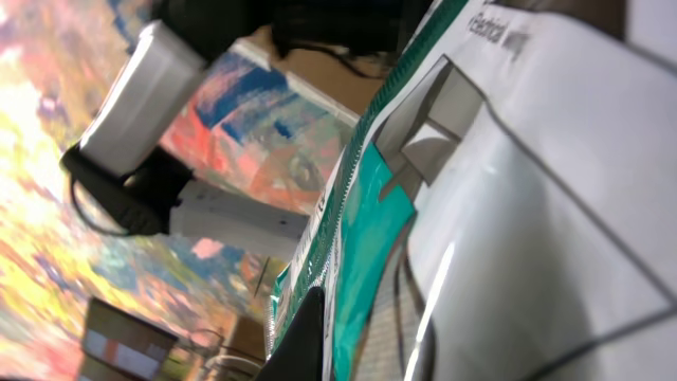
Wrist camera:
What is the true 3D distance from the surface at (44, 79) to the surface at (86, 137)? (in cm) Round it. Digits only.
103

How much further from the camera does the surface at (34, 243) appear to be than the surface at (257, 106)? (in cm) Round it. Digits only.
43

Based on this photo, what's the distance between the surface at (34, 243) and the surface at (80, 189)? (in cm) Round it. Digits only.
151

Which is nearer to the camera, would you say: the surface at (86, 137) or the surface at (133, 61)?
surface at (133, 61)

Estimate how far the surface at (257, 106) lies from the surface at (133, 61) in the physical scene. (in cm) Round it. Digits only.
76

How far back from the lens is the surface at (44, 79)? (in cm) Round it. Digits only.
107

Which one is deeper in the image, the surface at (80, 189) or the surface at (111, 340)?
surface at (111, 340)

